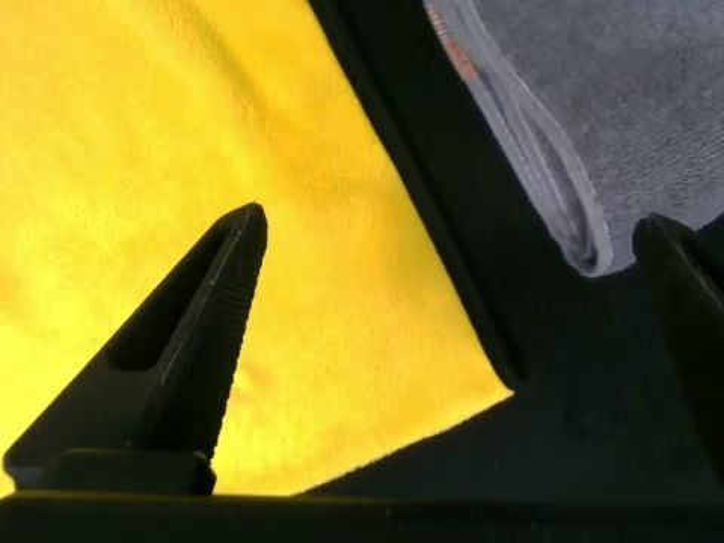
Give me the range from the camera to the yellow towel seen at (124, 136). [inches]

Depth: 8.0 inches.

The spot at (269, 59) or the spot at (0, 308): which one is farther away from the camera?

The spot at (0, 308) is farther.

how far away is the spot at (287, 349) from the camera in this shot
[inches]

It's 8.5 inches away.

